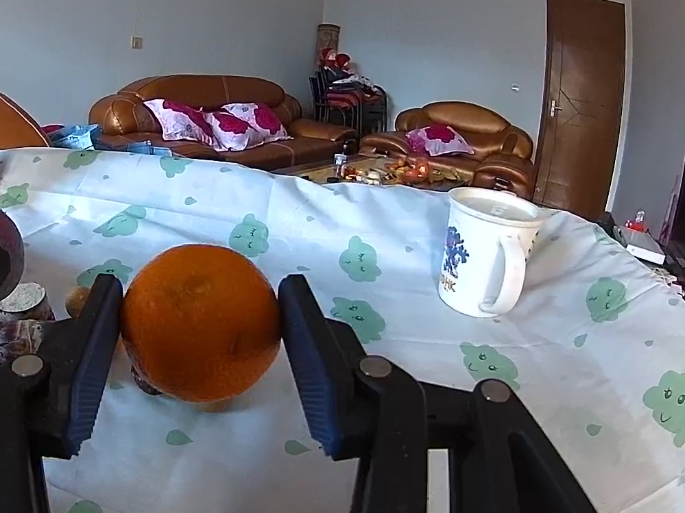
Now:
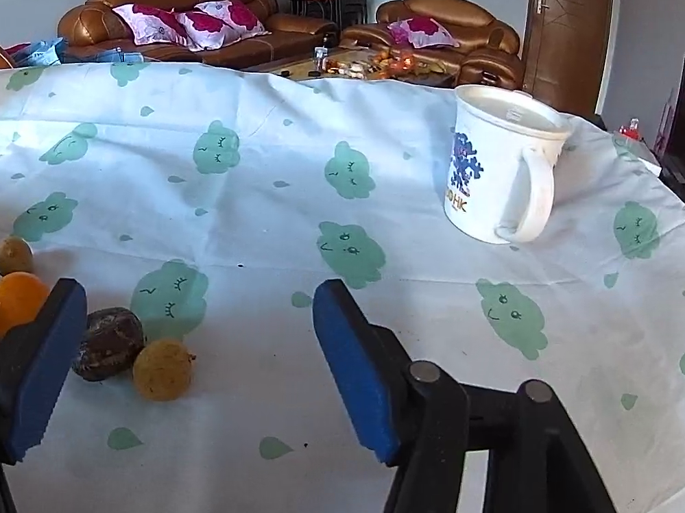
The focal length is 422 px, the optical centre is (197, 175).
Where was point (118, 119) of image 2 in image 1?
[165, 205]
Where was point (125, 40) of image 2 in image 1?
[153, 133]
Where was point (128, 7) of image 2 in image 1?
[159, 102]
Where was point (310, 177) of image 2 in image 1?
[327, 264]
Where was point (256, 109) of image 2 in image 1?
[284, 206]
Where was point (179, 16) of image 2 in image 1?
[207, 116]
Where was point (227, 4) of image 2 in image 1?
[253, 107]
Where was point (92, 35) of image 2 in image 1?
[123, 126]
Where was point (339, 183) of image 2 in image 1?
[351, 270]
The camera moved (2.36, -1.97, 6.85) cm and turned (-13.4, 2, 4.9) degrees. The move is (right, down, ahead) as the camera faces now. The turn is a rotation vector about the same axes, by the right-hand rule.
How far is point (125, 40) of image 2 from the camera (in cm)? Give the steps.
Match in image 1: (153, 133)
Lens distortion: too large to triangulate
Estimated depth ≈ 245.3 cm
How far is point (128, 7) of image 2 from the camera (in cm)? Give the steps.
Match in image 1: (159, 102)
Lens distortion: too large to triangulate
Estimated depth ≈ 251.0 cm
